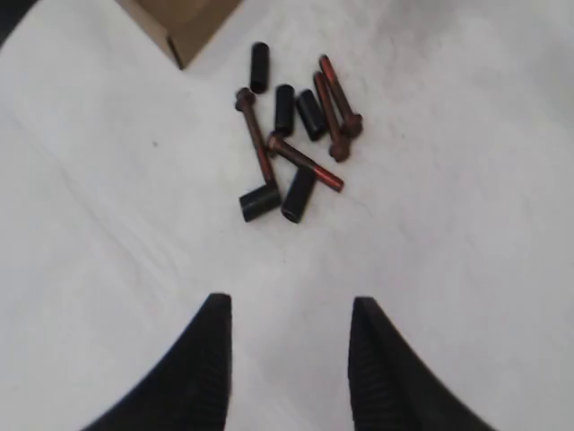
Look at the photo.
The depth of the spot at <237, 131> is 35.0 cm.
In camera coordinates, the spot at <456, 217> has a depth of 30.6 cm.
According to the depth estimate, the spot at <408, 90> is 34.5 cm from the camera.
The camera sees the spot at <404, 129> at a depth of 33.4 cm.
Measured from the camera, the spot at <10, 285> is 32.9 cm away.
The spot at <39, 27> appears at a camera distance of 40.9 cm.
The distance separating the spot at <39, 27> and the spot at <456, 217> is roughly 39.6 cm.
